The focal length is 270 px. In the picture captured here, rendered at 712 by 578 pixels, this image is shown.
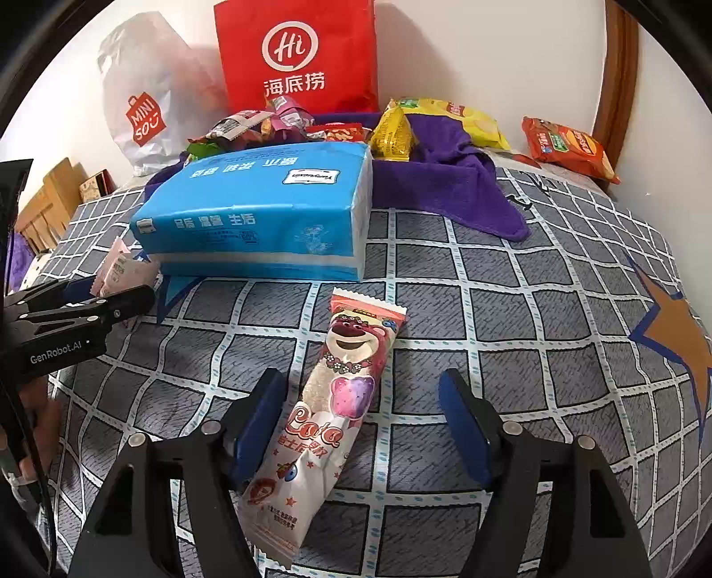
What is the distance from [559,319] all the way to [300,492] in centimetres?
15.8

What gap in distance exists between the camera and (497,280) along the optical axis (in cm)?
15.3

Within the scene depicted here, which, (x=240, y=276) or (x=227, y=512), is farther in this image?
(x=240, y=276)

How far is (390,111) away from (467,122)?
155mm

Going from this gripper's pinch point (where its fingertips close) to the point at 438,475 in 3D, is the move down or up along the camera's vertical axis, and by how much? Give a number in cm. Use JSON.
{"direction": "down", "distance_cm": 2.8}

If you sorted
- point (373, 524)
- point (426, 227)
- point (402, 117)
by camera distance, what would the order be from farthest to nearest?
point (402, 117), point (426, 227), point (373, 524)

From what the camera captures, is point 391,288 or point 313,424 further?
point 391,288

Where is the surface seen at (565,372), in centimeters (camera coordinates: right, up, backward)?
(10.7, -3.7, -11.2)

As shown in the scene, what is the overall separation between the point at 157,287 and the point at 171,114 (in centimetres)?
34.1

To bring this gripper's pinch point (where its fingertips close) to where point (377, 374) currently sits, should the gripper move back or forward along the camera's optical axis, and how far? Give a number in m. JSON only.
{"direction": "back", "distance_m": 0.025}

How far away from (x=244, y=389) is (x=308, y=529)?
70 millimetres

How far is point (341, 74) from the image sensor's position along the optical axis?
27.5 cm

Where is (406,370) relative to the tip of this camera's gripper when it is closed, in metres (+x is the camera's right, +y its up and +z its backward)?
(0.020, 0.006, 0.007)

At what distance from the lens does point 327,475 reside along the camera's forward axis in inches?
3.11

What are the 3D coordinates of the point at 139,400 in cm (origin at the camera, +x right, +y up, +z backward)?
(-11.9, -5.2, -10.4)

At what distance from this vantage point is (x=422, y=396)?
4.51 inches

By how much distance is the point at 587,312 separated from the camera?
13.1cm

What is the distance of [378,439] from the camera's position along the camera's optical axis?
0.100 meters

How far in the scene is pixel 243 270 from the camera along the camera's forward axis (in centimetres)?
15.4

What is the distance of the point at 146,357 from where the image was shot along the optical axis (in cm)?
12.5

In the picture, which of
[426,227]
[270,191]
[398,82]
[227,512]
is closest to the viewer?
[227,512]

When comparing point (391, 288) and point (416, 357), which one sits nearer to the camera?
point (416, 357)

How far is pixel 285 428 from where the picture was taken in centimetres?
9.0

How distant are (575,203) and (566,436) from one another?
0.262 metres

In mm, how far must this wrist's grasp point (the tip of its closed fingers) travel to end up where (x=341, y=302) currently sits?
38

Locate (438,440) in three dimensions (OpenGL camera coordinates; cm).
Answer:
(3.1, -5.5, -9.7)

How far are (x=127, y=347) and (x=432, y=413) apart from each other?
7.29 inches
